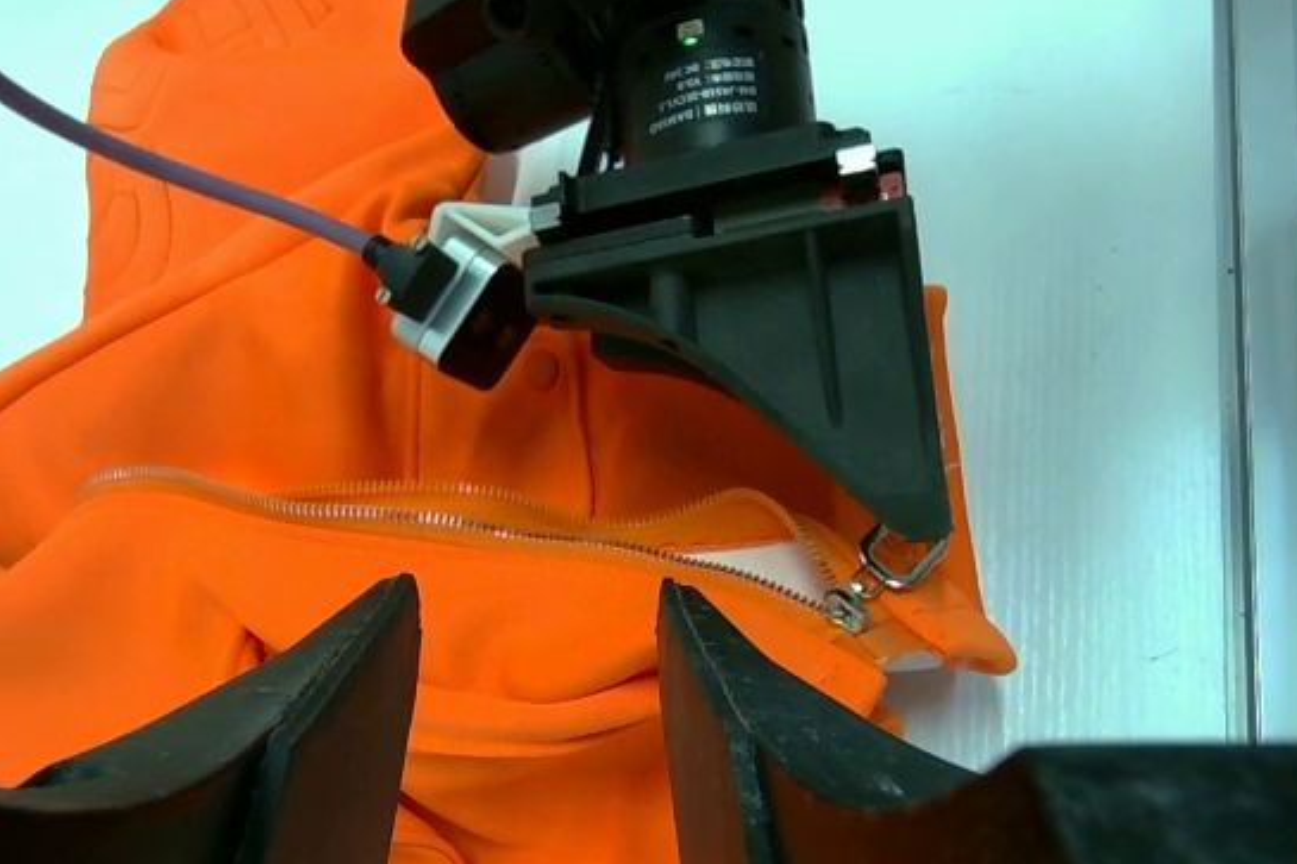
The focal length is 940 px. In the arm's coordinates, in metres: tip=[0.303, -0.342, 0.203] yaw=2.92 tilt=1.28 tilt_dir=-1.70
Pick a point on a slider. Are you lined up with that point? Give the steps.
Slider: at (848, 605)
Going straight down, the gripper lands at: (727, 744)
Gap right in the image ≈ 0.047 m
Gap up in the image ≈ 0.021 m
Image right, in the arm's axes = (cos(yaw), sin(yaw)) = (cos(2.92), sin(2.92)) = (-0.976, 0.220)
Image up, in the arm's axes = (-sin(yaw), cos(yaw)) = (-0.220, -0.976)
Move = gap right × image right + gap up × image up = 0.047 × (-0.976, 0.220) + 0.021 × (-0.220, -0.976) = (-0.050, -0.010) m
Goal = tip + move = (0.303, -0.342) + (-0.050, -0.010) = (0.253, -0.352) m
Distance to move = √((-0.050)² + (-0.010)²) = 0.051 m
Lined up (within 0.02 m)? 0.051 ≥ 0.02, so no
